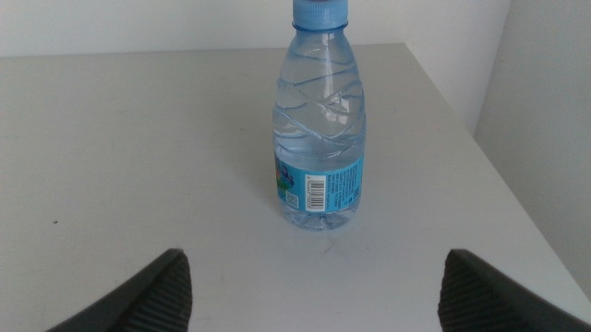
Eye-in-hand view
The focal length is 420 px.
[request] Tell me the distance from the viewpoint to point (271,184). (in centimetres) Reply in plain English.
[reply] The camera is 36.8 centimetres from point (271,184).
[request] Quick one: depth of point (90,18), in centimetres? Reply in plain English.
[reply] Around 57.3 centimetres.
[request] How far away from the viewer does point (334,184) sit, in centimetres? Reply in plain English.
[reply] 28.7 centimetres from the camera.
